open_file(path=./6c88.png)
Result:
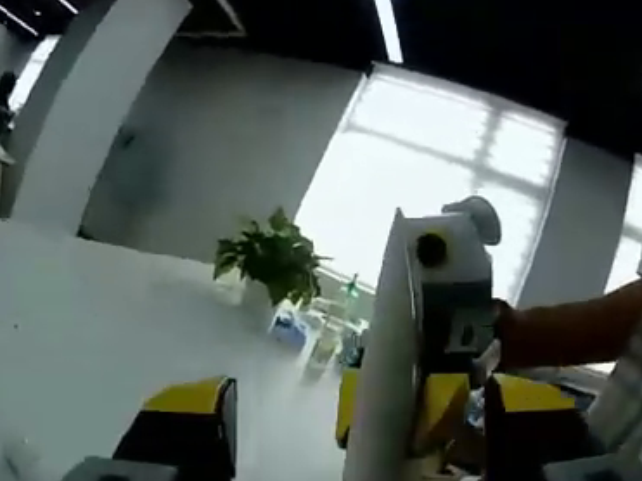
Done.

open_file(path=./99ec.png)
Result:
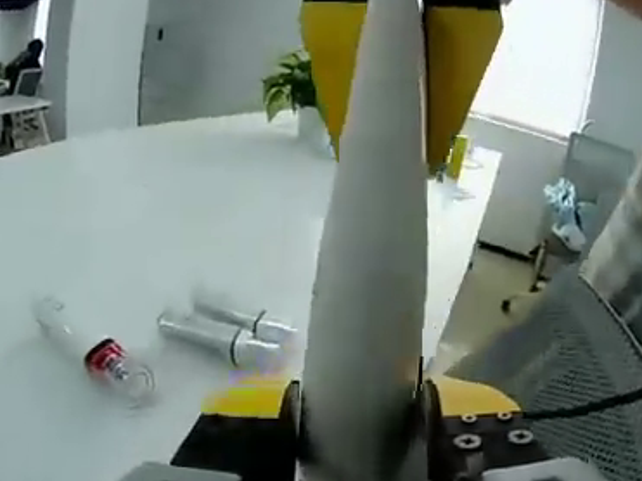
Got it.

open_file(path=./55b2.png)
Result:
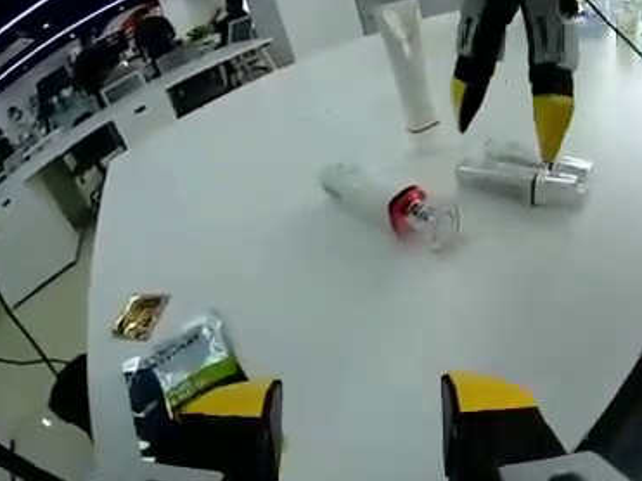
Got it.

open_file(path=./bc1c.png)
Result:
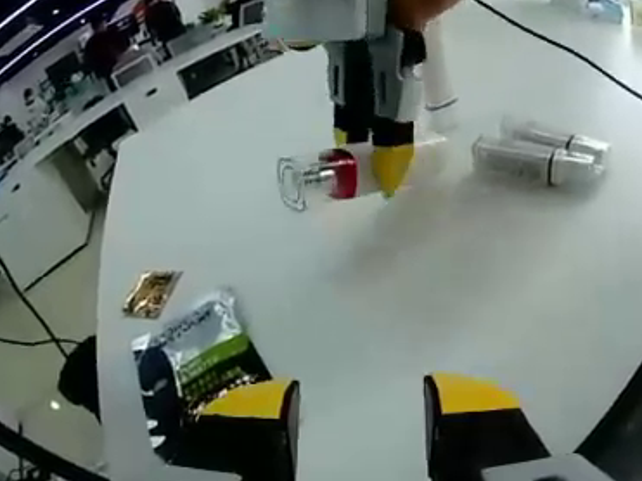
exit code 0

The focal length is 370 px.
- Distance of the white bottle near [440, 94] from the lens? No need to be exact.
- 0.4 m.
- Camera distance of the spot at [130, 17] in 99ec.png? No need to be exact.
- 2.2 m.
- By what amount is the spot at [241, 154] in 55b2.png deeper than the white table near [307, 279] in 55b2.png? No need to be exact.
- 0.3 m.
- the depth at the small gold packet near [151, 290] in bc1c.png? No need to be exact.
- 0.4 m.
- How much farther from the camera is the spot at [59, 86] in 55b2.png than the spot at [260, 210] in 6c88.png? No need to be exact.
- 1.0 m.
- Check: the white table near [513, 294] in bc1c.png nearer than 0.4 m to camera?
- Yes.
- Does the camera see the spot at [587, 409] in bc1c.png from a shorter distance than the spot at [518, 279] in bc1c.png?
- Yes.
